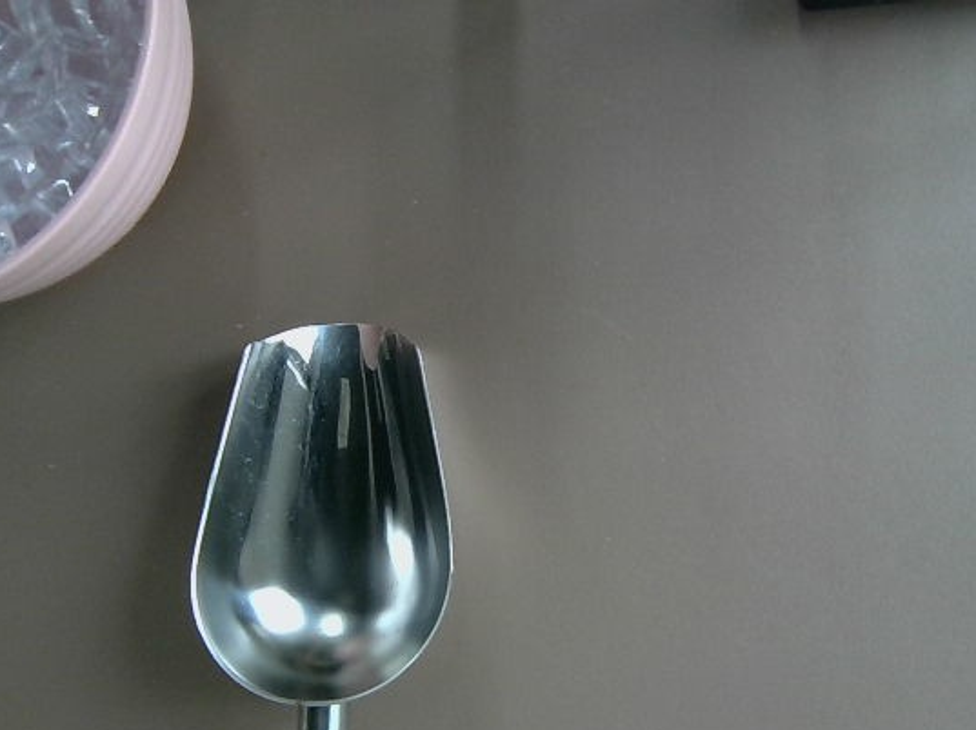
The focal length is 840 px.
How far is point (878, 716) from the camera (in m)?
0.344
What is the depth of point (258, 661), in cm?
31.7
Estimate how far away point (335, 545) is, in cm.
32.5
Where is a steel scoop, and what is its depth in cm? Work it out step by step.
Location: (322, 545)
Endpoints: (191, 566), (438, 621)
Size in pixels = sqrt((438 - 191)^2 + (621 - 566)^2) = 253 px
True size ≈ 9.6 cm
Distance from the camera = focal length * true size / size in pixels = 840 * 9.6 / 253 = 31.9 cm
